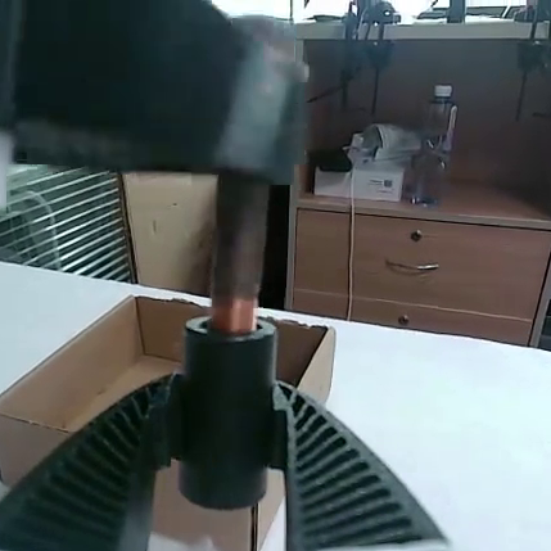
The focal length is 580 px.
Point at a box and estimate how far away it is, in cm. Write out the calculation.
Pixel: (379, 179)
Endpoints: (315, 173), (402, 181)
Apparent size = sqrt((402 - 315)**2 + (181 - 173)**2) = 87 px
Real size ~ 25.3 cm
Depth = focal length * real size / apparent size = 580 * 25.3 / 87 = 168.7 cm
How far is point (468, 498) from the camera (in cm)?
31.2
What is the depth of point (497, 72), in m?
1.592
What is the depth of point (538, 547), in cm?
28.3
